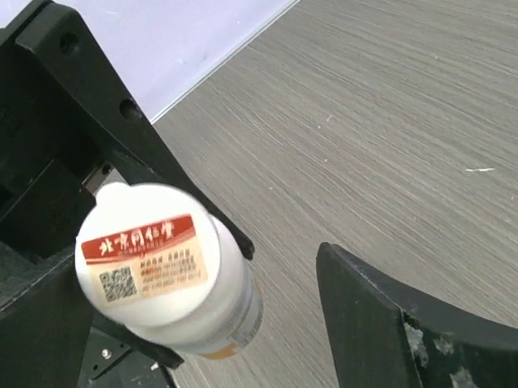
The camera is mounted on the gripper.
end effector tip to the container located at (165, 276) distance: 4 cm
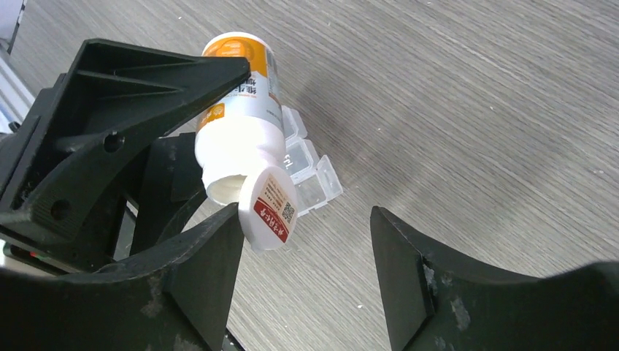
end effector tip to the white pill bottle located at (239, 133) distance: 5 cm
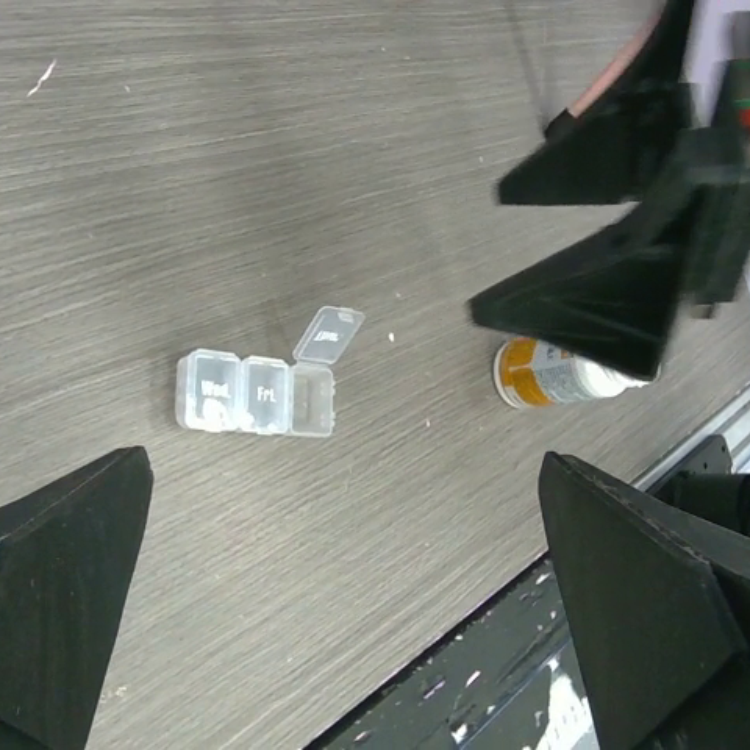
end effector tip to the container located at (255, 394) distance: 21 cm
